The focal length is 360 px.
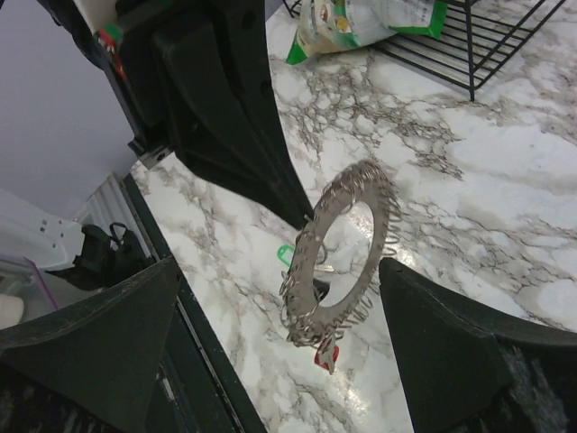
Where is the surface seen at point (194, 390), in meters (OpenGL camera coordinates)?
(-0.134, -0.238, -0.488)

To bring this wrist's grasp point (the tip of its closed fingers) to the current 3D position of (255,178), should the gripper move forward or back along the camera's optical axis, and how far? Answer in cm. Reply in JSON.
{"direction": "forward", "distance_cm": 4.1}

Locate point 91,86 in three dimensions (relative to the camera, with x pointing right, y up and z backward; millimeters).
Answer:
(-381, 253, -670)

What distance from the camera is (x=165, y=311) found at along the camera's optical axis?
0.133 metres

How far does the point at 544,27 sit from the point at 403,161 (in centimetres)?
24.4

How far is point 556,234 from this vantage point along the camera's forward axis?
35.7 cm

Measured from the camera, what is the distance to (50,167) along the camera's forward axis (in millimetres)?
722

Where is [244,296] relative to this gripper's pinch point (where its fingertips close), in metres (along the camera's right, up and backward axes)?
(-0.060, -0.092, -0.359)

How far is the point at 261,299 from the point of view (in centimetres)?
49.3

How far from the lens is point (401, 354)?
120 mm

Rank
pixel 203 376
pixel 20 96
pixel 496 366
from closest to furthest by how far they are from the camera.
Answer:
pixel 496 366 → pixel 203 376 → pixel 20 96

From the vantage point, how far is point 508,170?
40.2cm

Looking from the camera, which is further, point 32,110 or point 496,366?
point 32,110

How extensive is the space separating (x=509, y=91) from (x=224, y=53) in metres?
0.429

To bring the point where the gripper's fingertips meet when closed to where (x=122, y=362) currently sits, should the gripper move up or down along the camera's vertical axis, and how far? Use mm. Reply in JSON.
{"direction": "down", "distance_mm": 21}

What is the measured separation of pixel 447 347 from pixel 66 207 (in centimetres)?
89.8

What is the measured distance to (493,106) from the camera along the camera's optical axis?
17.34 inches

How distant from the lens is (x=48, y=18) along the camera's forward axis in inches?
22.65

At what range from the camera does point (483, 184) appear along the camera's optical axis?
0.410 metres

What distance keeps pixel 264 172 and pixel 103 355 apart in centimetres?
11.3

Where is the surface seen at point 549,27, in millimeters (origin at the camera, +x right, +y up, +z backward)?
(329, 243, -446)

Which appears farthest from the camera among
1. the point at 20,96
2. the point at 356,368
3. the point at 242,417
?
the point at 20,96

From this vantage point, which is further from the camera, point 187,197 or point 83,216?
point 83,216

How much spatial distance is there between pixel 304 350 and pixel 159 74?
37.5 cm

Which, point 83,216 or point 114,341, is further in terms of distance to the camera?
point 83,216

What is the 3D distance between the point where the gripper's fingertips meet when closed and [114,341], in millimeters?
70

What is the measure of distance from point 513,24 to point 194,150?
0.499 m
